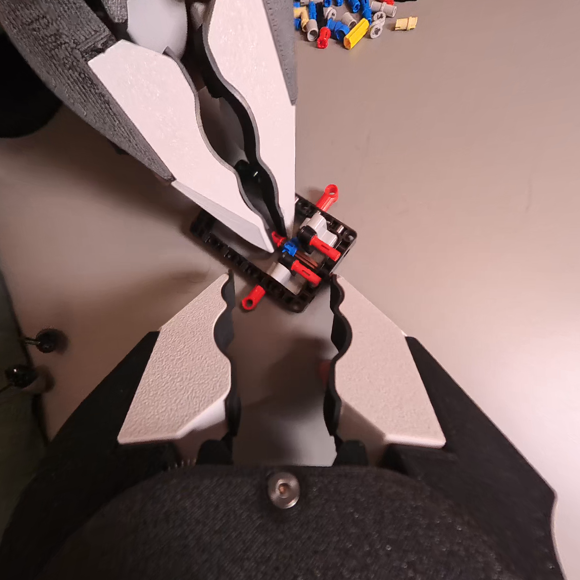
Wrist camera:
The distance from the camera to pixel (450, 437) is 0.061 m.
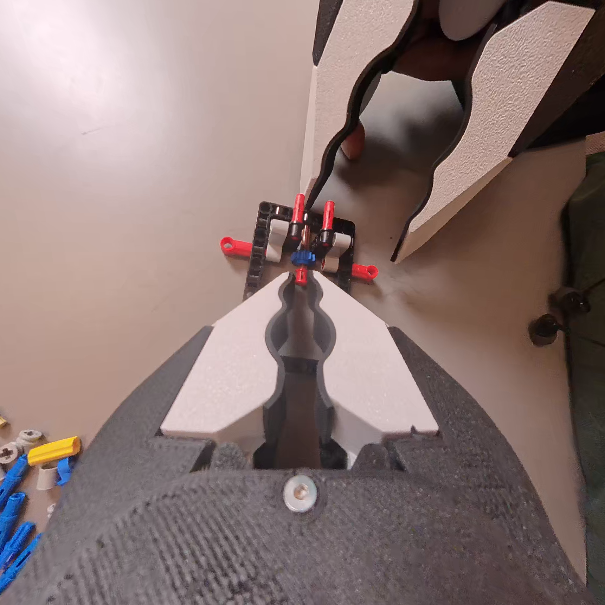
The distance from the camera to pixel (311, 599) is 0.040 m.
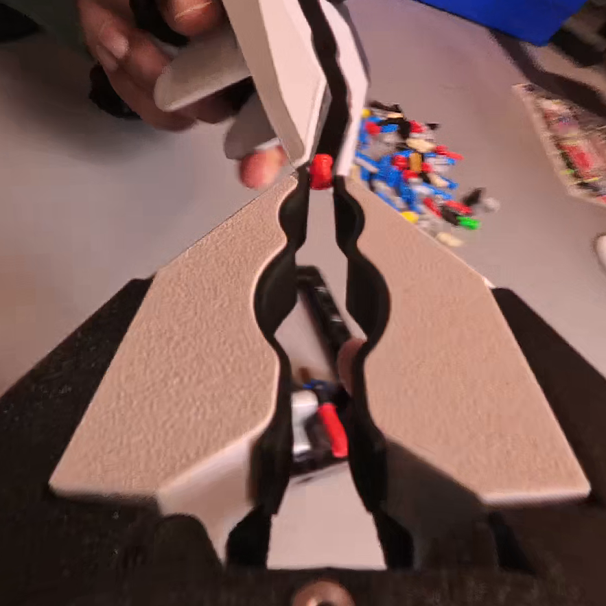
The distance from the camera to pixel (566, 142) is 0.474 m.
